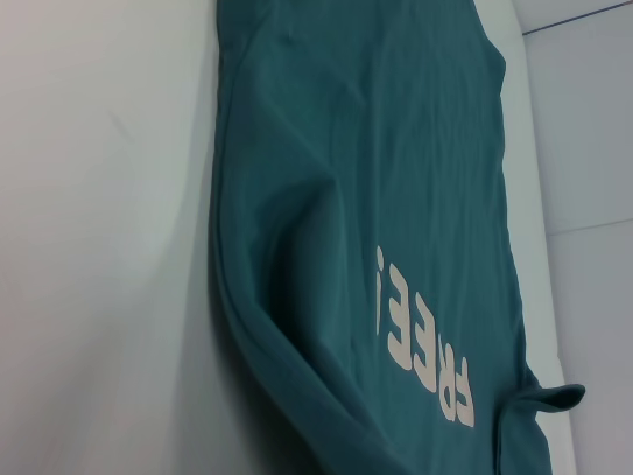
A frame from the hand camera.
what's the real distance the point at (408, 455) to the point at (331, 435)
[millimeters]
About 143 mm apart.

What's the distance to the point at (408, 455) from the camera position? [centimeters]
Maybe 35.5 cm.

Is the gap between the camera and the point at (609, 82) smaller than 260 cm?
yes

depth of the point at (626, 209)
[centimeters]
Maybe 101.3 cm.

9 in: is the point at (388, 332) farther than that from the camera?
yes

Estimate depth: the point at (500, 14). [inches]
The camera is 39.7 in from the point at (500, 14).

